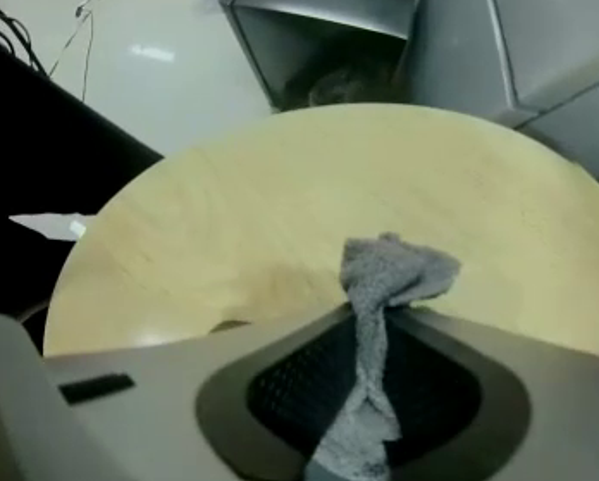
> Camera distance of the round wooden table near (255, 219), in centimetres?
16.4
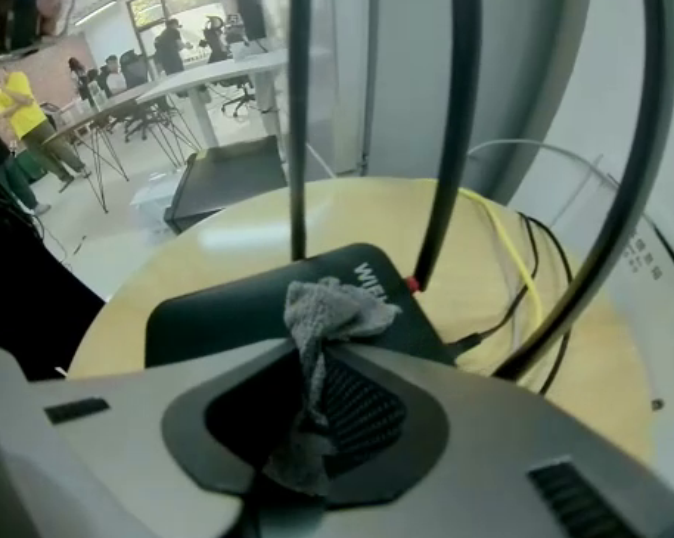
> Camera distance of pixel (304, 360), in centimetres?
10.9
